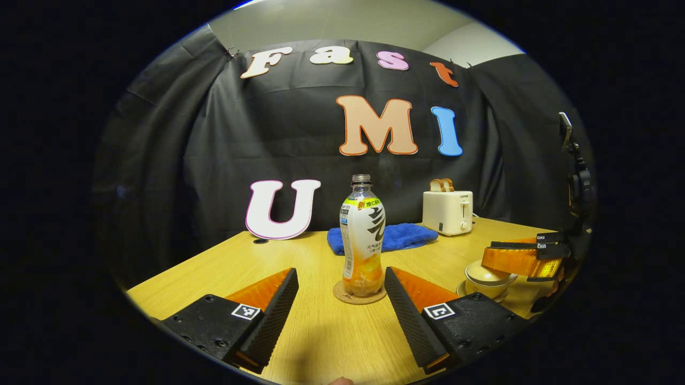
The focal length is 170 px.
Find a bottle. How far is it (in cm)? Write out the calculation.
Location: (362, 212)
Edge pixels: (342, 235), (383, 235)
Size in pixels = 383 - 342 = 41 px
Real size ≈ 5.1 cm
Distance from the camera = focal length × real size / size in pixels = 170 × 5.1 / 41 = 21.1 cm
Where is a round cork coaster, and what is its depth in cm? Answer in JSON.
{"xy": [343, 295], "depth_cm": 22.2}
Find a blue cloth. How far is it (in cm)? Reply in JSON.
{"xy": [405, 236], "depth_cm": 45.3}
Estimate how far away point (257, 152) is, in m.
0.644
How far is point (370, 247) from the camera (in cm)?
19.9
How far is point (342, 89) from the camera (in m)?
0.658
